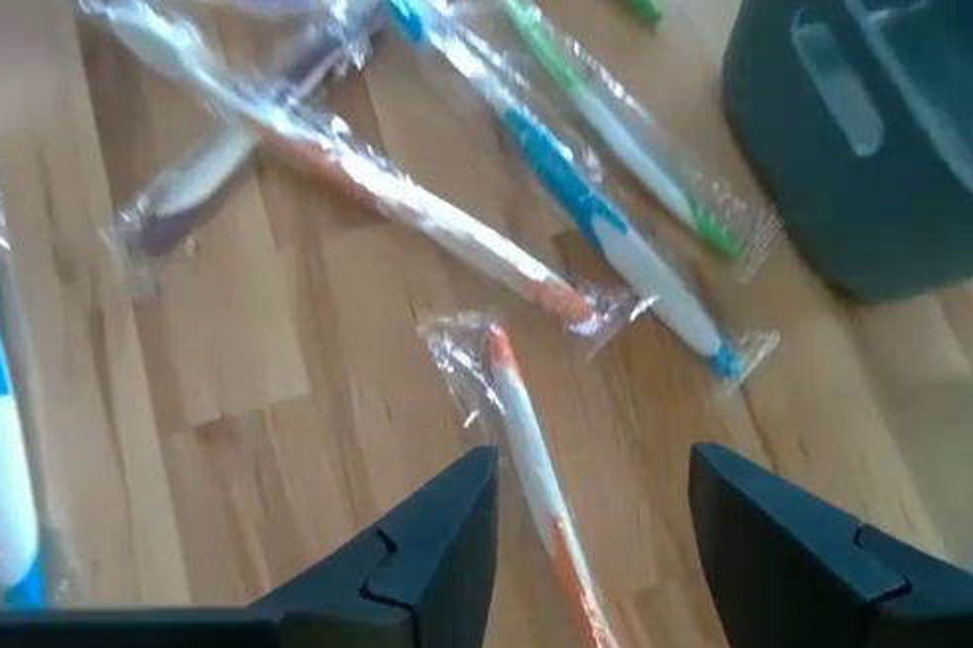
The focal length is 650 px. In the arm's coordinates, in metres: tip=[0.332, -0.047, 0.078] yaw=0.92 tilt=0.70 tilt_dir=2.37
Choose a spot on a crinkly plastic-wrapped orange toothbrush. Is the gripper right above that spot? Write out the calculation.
Crinkly plastic-wrapped orange toothbrush: pixel (541, 488)
Where the gripper would land: (549, 516)
Gap right in the image ≈ -0.002 m
Gap up in the image ≈ 0.007 m
Image right, in the arm's axes = (cos(yaw), sin(yaw)) = (cos(0.92), sin(0.92)) = (0.606, 0.796)
Image up, in the arm's axes = (-sin(yaw), cos(yaw)) = (-0.796, 0.606)
Move = gap right × image right + gap up × image up = -0.002 × (0.606, 0.796) + 0.007 × (-0.796, 0.606) = (-0.007, 0.003) m
Goal = tip + move = (0.332, -0.047) + (-0.007, 0.003) = (0.325, -0.044) m
Length of the move = √((-0.007)² + 0.003²) = 0.008 m
Lined up (within 0.02 m)? 0.008 < 0.02, so yes
